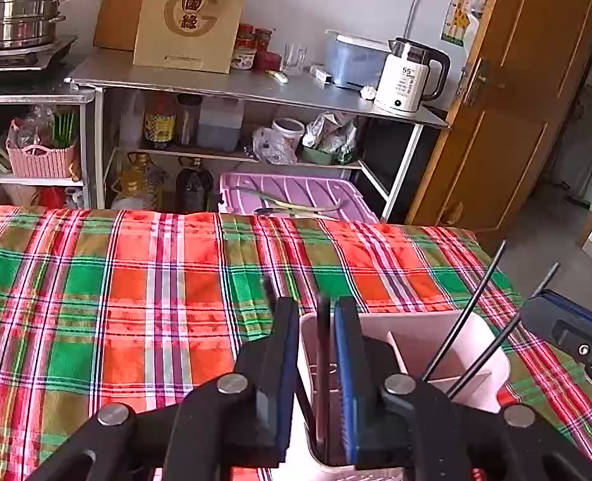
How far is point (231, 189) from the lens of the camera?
1.345m

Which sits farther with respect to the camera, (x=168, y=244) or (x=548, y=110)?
(x=548, y=110)

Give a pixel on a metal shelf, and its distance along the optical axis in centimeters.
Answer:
[224,82], 105.9 centimeters

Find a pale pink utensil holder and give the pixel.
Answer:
[463,342]

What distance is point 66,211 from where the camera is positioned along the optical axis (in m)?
0.470

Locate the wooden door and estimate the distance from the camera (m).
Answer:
[527, 50], 1.149 m

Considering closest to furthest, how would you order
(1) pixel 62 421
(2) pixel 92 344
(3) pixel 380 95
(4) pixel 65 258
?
(1) pixel 62 421, (2) pixel 92 344, (4) pixel 65 258, (3) pixel 380 95

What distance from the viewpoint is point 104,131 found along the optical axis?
1009 mm

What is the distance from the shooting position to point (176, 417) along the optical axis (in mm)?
73

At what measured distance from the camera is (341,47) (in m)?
1.231

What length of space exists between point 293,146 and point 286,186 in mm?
173

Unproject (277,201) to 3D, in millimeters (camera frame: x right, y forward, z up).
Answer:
(-66, 1334, 132)

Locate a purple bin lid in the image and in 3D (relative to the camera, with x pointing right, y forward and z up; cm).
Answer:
[300,196], at (1.6, 139.8, 15.9)

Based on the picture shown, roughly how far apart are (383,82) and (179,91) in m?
0.639

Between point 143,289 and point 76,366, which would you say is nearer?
point 76,366

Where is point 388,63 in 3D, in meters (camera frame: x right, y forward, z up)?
(0.290, 1.110, 0.556)

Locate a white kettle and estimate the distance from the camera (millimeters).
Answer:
[410, 79], 1090 millimeters

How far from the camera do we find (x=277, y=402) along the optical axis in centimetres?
8.0

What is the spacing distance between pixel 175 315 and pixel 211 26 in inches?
38.00

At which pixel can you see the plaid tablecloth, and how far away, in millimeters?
(104, 303), 372 millimeters

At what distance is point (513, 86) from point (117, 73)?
1385 mm

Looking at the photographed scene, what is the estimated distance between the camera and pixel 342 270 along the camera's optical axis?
0.507 meters

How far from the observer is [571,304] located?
0.522ft
